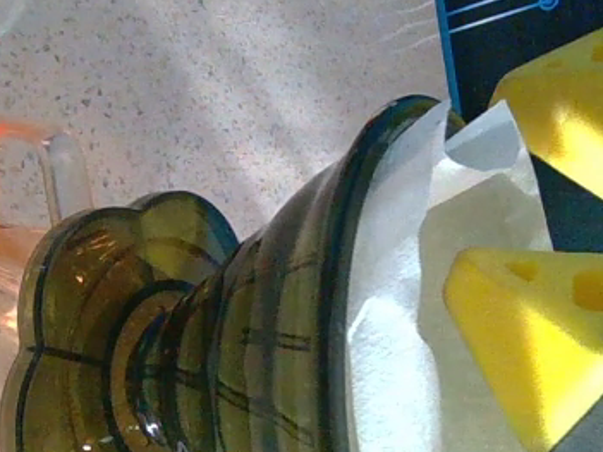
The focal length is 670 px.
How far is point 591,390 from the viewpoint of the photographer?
0.121 m

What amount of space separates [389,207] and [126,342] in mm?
83

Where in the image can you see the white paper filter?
(414, 341)

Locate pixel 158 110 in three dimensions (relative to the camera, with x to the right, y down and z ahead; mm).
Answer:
(-68, -54, 314)

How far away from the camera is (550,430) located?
0.131m

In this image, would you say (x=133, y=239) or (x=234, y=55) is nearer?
(x=133, y=239)

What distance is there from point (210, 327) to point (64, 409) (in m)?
0.037

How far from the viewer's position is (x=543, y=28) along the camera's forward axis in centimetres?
70.4

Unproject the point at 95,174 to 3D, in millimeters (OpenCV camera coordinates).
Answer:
(-86, -22, 273)

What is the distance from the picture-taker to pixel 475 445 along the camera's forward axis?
0.156 metres

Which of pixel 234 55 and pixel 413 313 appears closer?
pixel 413 313

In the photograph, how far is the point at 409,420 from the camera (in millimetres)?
84

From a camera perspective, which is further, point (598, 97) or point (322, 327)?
point (598, 97)

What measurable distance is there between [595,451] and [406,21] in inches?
21.14

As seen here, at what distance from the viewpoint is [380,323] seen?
0.284ft

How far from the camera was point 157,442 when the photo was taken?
0.151m

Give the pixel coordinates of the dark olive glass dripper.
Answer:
[225,375]

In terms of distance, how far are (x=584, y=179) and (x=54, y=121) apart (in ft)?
0.617

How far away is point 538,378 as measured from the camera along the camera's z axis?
5.08 inches
